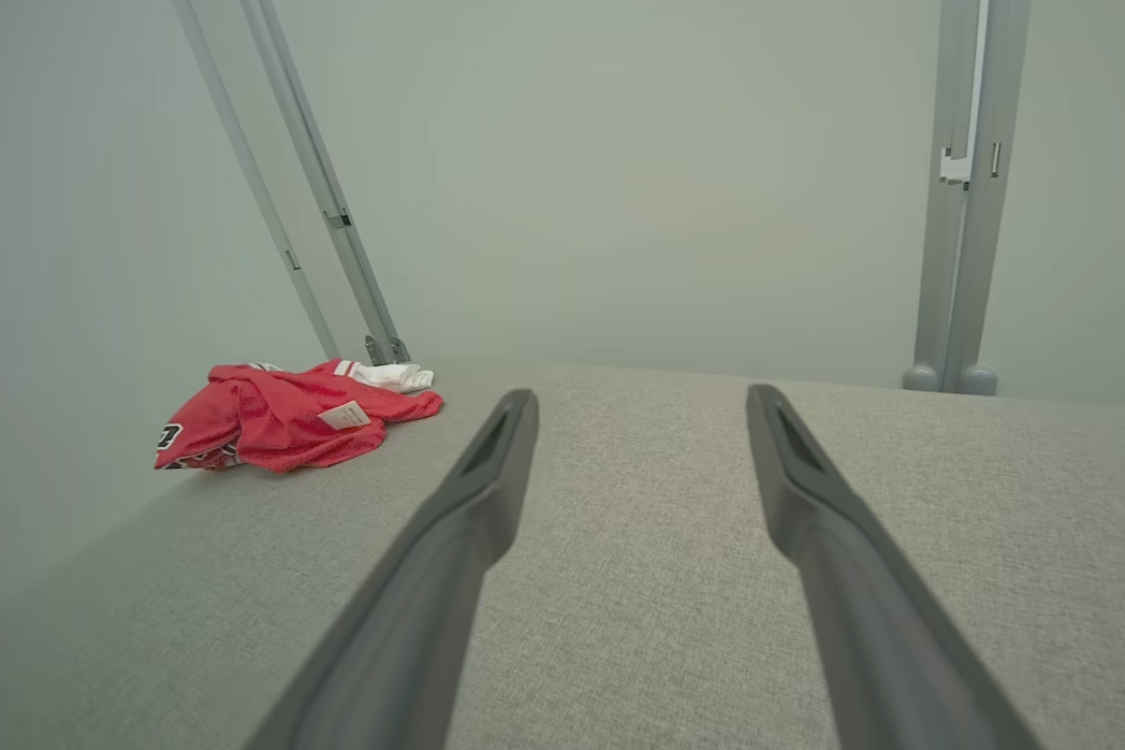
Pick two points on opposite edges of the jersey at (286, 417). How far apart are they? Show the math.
Physical size ≈ 22.4 cm
Endpoints: (170, 423), (438, 410)
Apparent size = √((438 - 170)² + (423 - 410)²) = 268 px
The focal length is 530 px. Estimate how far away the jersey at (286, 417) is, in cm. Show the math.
Distance from the camera = focal length · physical size / apparent size = 530 · 22.4 / 268 = 44.3 cm
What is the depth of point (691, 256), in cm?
74.3
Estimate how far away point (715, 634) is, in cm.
24.2
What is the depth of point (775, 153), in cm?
63.7
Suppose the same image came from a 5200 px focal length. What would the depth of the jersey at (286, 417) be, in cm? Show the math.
Distance from the camera = focal length · physical size / apparent size = 5200 · 22.4 / 268 = 434.6 cm
